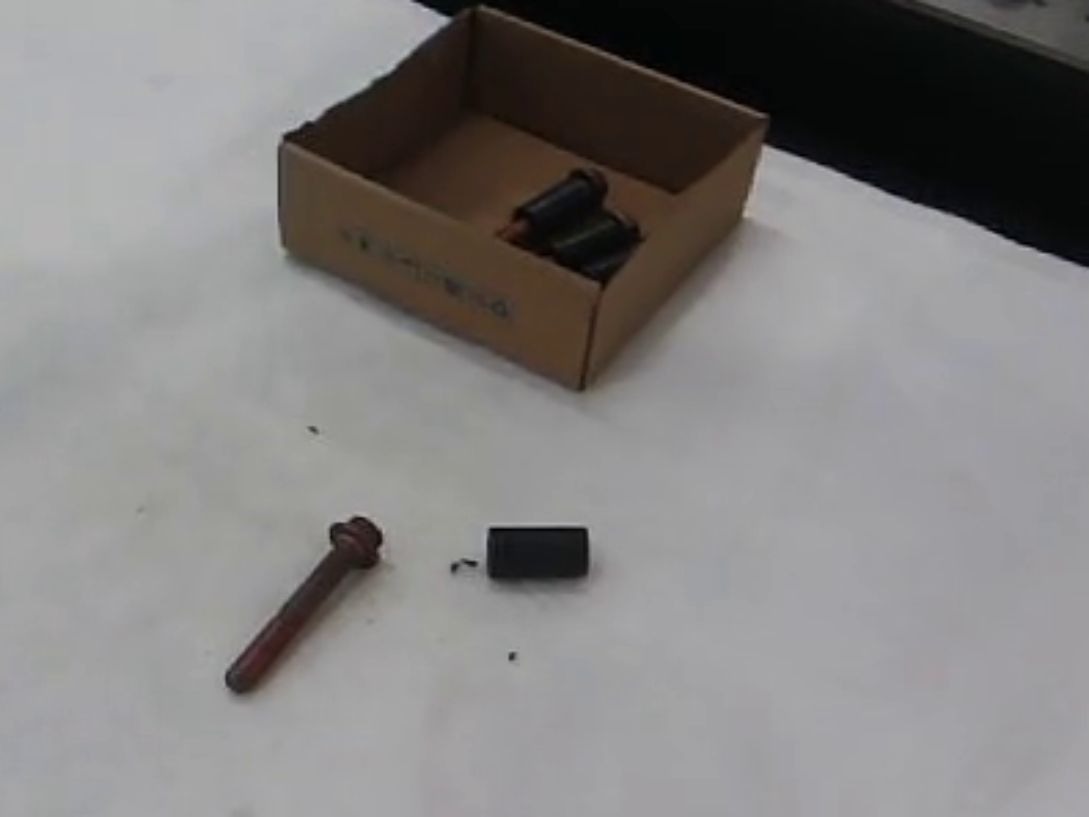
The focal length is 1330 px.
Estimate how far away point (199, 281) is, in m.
0.567
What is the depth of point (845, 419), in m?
0.534
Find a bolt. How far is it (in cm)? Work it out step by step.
Position in the image: (309, 606)
Edge pixels: (227, 675), (375, 523)
Apparent span = √((375 − 227)² + (675 − 523)²) = 212 px
Actual span ≈ 7.4 cm
Depth = focal length × actual span / apparent span = 1330 × 7.4 / 212 = 46.4 cm
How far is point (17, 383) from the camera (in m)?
0.521
